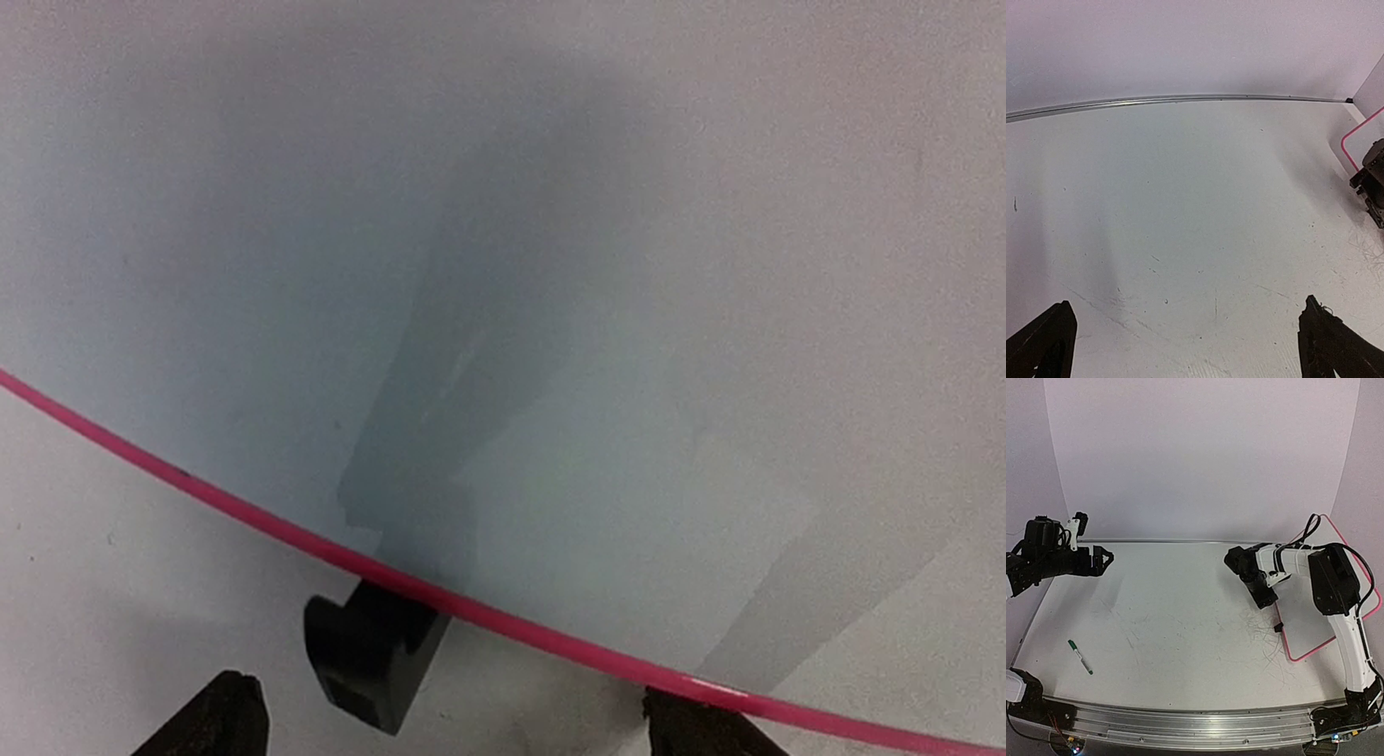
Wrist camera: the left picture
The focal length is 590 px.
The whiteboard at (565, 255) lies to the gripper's right.
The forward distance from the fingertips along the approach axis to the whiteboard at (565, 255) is 5.4 centimeters.
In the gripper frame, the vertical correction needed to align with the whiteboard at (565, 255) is 6.5 centimeters up.
